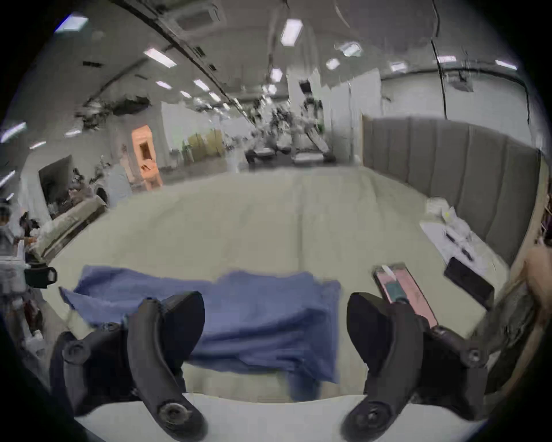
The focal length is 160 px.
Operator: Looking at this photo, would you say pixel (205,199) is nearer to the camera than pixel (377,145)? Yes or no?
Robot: Yes.
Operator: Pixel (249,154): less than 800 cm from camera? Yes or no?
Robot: Yes.
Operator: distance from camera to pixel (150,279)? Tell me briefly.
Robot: Somewhere near 26.9 cm.
